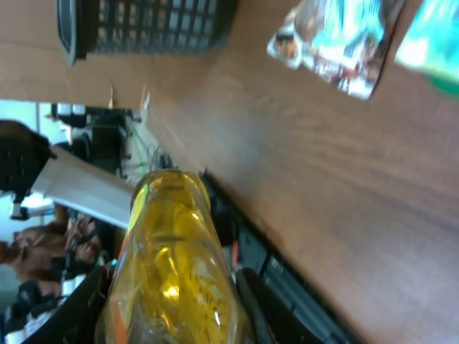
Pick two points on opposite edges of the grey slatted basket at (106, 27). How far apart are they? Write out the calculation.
True span ~ 34.1 cm
Edges: (58, 32), (229, 32)
Span in pixels = 229 - 58 = 171 px
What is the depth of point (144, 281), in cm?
8.8
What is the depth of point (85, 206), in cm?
41.5
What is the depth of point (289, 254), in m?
0.456
